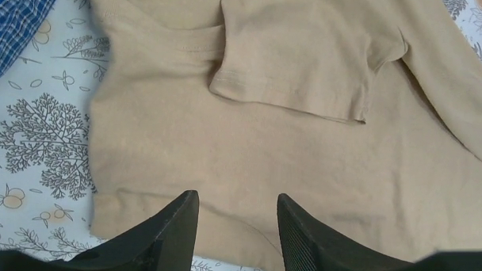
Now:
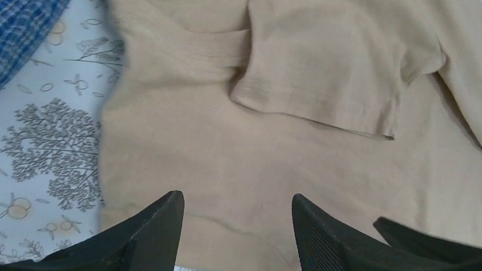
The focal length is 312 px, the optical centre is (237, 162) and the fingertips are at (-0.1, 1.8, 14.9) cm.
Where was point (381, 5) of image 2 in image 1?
[345, 0]
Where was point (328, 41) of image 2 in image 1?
[297, 34]
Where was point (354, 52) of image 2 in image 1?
[323, 43]
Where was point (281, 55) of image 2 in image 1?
[254, 47]
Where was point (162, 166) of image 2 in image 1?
[149, 154]
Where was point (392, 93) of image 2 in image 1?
[360, 80]
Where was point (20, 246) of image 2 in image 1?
[15, 234]
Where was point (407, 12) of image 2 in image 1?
[369, 5]
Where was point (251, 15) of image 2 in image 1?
[224, 12]
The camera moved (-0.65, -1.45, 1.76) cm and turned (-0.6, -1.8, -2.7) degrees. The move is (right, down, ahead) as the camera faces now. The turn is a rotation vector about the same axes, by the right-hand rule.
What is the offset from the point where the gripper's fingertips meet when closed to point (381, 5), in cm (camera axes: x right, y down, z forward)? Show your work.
Same point in image 1: (345, 0)
Lens distortion: small
Corrected for the turn = (345, 0) rotated by (0.6, 1.8, 2.7) degrees = (364, -1)
Shift in x = 364 - 381 = -17 px
Pixels from centre = 364 - 237 = 127 px
Depth = (focal length * move right - pixels from centre * move ahead) / shift = (312 * (-0.65) - 127 * 1.76) / (-17) = (-202.8 - 223.52) / (-17) = -426.32 / (-17) = 25.1 cm
Right of the camera ~ 11.7 cm
Down from the camera ~ -12.8 cm
From the fingertips = (right, down, depth) - fingertips = (11.7, -12.8, 25.1) - (-0.1, 1.8, 14.9) = (11.8, -14.6, 10.2) cm
Between the fingers? no
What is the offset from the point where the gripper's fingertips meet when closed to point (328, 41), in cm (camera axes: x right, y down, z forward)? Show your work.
Same point in image 1: (297, 34)
Lens distortion: small
Corrected for the turn = (297, 34) rotated by (0.6, 1.8, 2.7) degrees = (314, 33)
Shift in x = 314 - 328 = -14 px
Pixels from centre = 314 - 237 = 77 px
Depth = (focal length * move right - pixels from centre * move ahead) / shift = (312 * (-0.65) - 77 * 1.76) / (-14) = (-202.8 - 135.52) / (-14) = -338.32 / (-14) = 24.2 cm
Right of the camera = (x - centre x) * depth / focal length = (328 - 237) * 24.2 / 312 = 7.1 cm
Down from the camera = (y - centre y) * depth / focal length = (41 - 162) * 24.2 / 312 = -9.4 cm
From the fingertips = (right, down, depth) - fingertips = (7.1, -9.4, 24.2) - (-0.1, 1.8, 14.9) = (7.2, -11.2, 9.3) cm
Between the fingers? no
